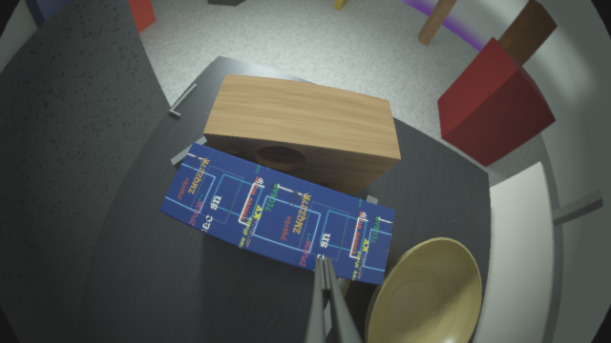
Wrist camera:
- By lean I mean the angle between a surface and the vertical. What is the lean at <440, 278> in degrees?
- Roughly 55°.
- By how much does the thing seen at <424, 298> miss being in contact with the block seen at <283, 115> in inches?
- Roughly 4 in.
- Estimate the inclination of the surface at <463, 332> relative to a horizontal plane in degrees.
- Roughly 72°.
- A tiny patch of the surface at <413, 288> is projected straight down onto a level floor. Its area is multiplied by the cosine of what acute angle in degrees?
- Roughly 0°.
